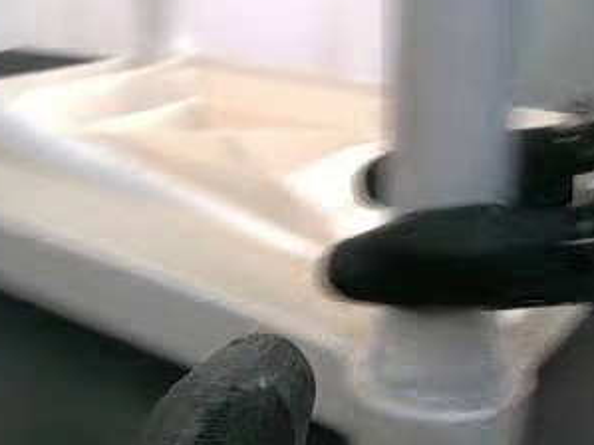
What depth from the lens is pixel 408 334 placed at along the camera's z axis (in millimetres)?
251

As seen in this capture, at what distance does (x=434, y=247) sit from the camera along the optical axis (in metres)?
0.229

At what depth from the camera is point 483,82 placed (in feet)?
0.728

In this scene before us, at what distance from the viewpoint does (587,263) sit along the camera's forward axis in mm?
215

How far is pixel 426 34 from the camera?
0.222 m

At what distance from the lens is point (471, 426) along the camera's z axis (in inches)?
9.74

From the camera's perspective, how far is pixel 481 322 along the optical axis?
0.245 m

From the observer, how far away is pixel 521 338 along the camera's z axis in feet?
0.902

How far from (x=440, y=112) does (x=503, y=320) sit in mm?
77

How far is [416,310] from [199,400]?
17.2 centimetres

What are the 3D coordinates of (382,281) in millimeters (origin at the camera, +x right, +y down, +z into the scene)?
(25, 18, 242)

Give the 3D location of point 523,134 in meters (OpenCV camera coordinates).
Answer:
(0.074, -0.029, 0.261)

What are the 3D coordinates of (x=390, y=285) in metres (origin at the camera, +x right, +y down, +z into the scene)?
(0.028, 0.019, 0.240)

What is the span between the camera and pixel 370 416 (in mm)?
257

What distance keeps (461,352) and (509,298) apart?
28 millimetres

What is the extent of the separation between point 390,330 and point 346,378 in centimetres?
2.6
